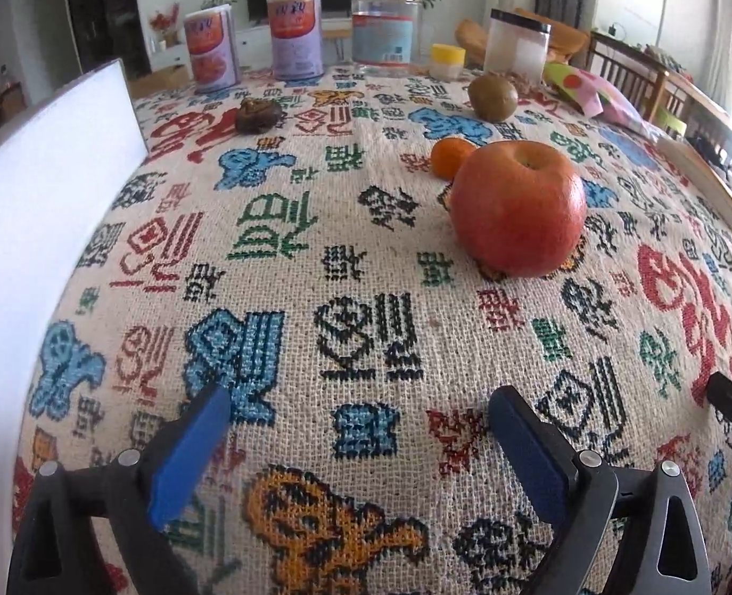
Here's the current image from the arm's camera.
* **measured depth of the spot at pixel 308,177:** 199 millimeters
* **3D distance between the spot at pixel 451,340 and the spot at pixel 535,295:** 53 millimeters
* **closer to viewer the spot at pixel 447,257 vs the spot at pixel 451,340:** The spot at pixel 451,340
